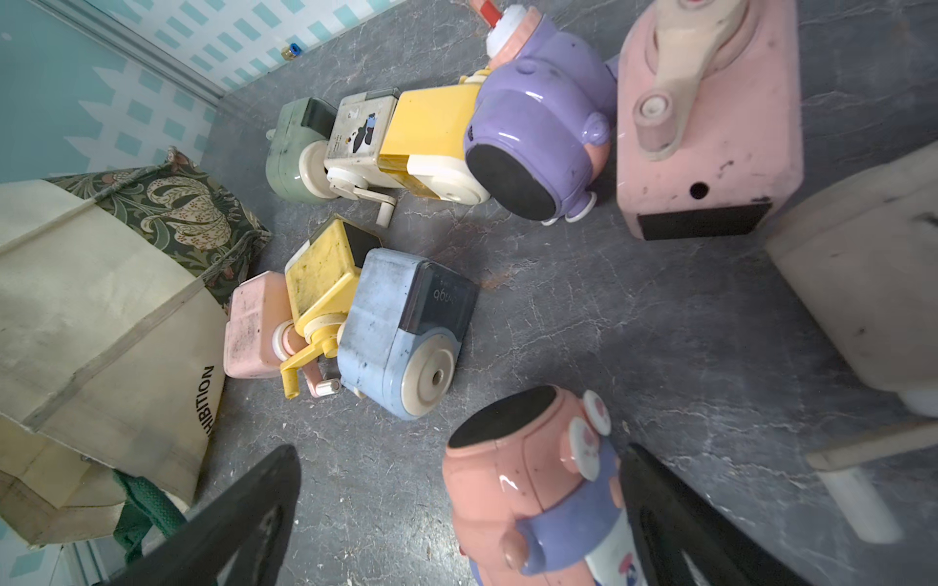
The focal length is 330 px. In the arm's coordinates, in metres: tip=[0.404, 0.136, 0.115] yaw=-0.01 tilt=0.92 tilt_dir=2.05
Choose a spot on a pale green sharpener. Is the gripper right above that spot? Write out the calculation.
Pale green sharpener: pixel (308, 116)
Going straight down, the gripper lands at: (515, 457)
Gap right in the image: about -0.201 m
Gap up in the image: about 0.256 m
Image right, in the arm's axes = (cos(yaw), sin(yaw)) = (cos(-0.01), sin(-0.01)) = (1.000, -0.010)
Image up, in the arm's axes = (-sin(yaw), cos(yaw)) = (0.010, 1.000)
Move = gap right * image right + gap up * image up = -0.201 * (1.000, -0.010) + 0.256 * (0.010, 1.000) = (-0.198, 0.258) m
Goal = tip + move = (0.404, 0.136) + (-0.198, 0.258) = (0.206, 0.394) m
Distance to move = sqrt((-0.198)^2 + 0.258^2) = 0.325 m
Lined up (within 0.02 m)? 0.325 >= 0.02, so no
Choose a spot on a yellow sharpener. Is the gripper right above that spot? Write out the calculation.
Yellow sharpener: pixel (324, 267)
Going straight down, the gripper lands at: (515, 457)
Gap right in the image: about -0.162 m
Gap up in the image: about 0.110 m
Image right, in the arm's axes = (cos(yaw), sin(yaw)) = (cos(-0.01), sin(-0.01)) = (1.000, -0.010)
Image up, in the arm's axes = (-sin(yaw), cos(yaw)) = (0.010, 1.000)
Move = gap right * image right + gap up * image up = -0.162 * (1.000, -0.010) + 0.110 * (0.010, 1.000) = (-0.161, 0.112) m
Goal = tip + move = (0.404, 0.136) + (-0.161, 0.112) = (0.243, 0.248) m
Distance to move = sqrt((-0.161)^2 + 0.112^2) = 0.196 m
Lined up (within 0.02 m)? 0.196 >= 0.02, so no
